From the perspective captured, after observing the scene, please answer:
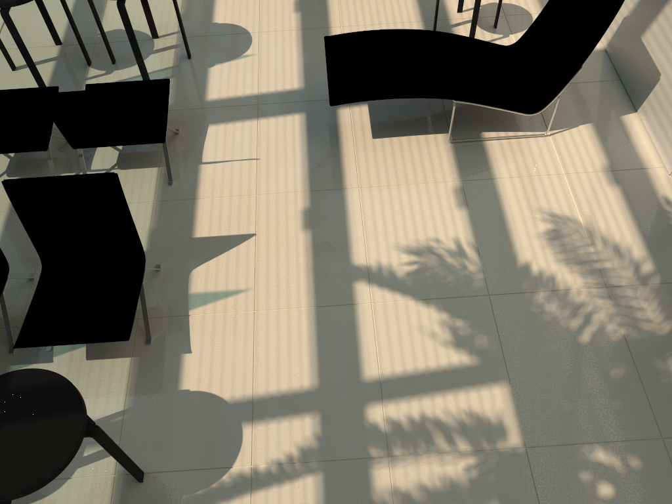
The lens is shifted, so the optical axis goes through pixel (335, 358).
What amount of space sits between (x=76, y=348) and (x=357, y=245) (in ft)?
6.93

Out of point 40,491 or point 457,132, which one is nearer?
point 40,491

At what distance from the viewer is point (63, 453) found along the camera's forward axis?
8.79ft

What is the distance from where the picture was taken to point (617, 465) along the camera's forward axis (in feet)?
11.0

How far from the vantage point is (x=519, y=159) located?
4675 millimetres

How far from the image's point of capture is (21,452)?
2.69 metres

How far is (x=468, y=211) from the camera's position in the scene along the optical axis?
14.4ft

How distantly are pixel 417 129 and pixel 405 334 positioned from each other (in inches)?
82.3

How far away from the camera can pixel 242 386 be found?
370 cm

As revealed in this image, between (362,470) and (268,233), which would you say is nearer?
(362,470)

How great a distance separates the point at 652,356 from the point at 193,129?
4058mm

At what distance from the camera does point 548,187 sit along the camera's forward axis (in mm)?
4501

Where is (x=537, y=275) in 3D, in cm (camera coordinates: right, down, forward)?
(143, -59, 407)

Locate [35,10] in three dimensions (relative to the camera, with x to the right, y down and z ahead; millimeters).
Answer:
(-3188, -3683, 6062)

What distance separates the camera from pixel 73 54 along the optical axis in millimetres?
5637

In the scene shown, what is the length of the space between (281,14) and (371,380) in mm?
4350

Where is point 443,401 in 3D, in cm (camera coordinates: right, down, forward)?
(67, 27, 359)

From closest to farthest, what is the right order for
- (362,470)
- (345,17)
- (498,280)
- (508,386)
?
(362,470) → (508,386) → (498,280) → (345,17)

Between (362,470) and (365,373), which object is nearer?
(362,470)

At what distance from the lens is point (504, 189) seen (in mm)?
4503

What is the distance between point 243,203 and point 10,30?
2.58 metres

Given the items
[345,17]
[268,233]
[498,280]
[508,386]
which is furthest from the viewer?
[345,17]

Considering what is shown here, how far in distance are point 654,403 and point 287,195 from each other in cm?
301
